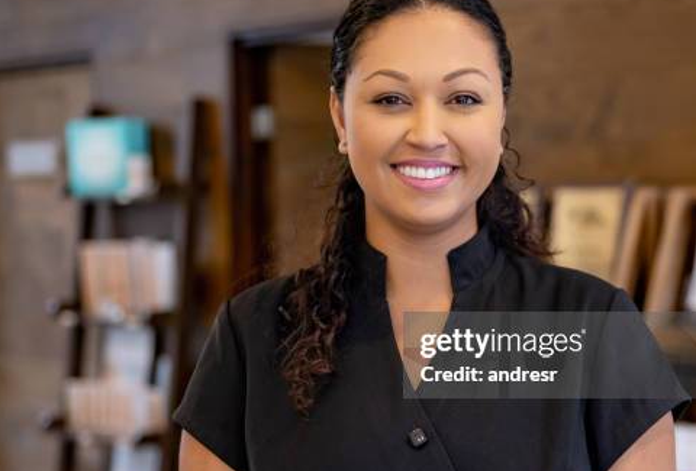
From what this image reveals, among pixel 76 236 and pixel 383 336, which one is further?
pixel 76 236

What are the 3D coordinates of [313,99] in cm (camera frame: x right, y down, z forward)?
(-12, -47, 374)

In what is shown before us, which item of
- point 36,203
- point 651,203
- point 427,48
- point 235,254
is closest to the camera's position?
point 427,48

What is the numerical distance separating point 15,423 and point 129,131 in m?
1.53

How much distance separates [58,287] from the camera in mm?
4276

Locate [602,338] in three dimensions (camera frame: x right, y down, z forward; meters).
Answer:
(0.26, 0.10, 1.10)

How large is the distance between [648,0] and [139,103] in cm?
192

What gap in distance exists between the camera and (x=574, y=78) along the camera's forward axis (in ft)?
9.38

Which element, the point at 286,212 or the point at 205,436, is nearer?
the point at 205,436

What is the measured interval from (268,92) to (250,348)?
2570mm

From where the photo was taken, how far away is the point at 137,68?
12.8 feet

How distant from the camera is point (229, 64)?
11.9ft

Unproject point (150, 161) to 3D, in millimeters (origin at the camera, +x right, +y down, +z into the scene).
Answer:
(-702, -262, 3816)

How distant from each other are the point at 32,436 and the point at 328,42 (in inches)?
80.8

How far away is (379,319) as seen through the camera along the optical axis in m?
1.20

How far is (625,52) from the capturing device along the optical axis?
108 inches

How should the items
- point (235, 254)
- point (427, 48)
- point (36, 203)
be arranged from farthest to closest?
point (36, 203)
point (235, 254)
point (427, 48)

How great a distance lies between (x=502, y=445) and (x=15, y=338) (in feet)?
12.2

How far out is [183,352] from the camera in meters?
3.60

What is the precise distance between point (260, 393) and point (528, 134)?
1940mm

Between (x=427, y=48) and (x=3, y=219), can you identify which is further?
(x=3, y=219)

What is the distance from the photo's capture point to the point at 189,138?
360 cm

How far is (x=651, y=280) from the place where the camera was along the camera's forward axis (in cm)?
252
